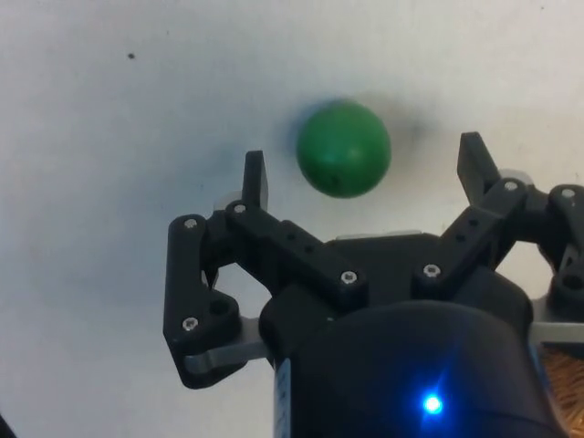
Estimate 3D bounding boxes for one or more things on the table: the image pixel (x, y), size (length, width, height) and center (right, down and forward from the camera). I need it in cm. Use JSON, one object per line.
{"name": "green ball", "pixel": [343, 150], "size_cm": [4.0, 3.3, 4.0], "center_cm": [2.3, -3.6, 25.5]}

